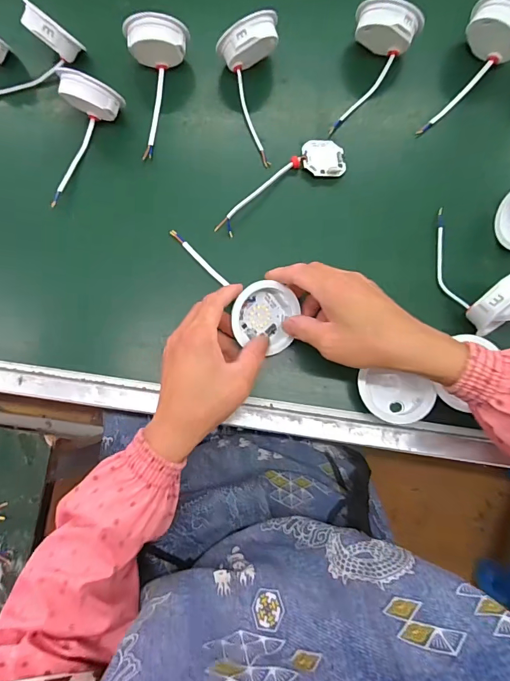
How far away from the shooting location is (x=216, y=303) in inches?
14.02

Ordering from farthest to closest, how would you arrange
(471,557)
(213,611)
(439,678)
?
(471,557), (213,611), (439,678)

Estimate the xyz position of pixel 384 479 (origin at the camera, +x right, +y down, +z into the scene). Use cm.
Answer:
(35.4, 38.1, 114.6)

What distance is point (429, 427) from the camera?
16.07 inches

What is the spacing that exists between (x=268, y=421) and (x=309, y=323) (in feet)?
0.371

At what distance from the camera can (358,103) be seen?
1.501 ft

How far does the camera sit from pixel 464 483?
3.868 feet

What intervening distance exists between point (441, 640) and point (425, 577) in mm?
39

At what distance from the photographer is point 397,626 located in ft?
0.800

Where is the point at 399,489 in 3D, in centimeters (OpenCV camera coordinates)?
(38.6, 40.0, 112.7)

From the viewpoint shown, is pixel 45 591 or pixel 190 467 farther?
pixel 190 467

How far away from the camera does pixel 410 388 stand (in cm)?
40.7

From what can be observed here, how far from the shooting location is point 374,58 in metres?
0.464

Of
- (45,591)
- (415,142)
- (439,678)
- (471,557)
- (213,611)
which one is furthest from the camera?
(471,557)

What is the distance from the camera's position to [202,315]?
13.40 inches

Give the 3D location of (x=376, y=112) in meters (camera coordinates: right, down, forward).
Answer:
(0.139, -0.263, 0.457)

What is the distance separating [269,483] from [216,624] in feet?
0.668

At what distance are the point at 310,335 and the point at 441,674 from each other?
0.735 feet

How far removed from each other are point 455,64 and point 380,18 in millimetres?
128

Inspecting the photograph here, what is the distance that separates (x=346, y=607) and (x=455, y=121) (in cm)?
48.9

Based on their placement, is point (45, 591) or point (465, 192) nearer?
point (45, 591)

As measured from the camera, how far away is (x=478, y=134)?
453mm
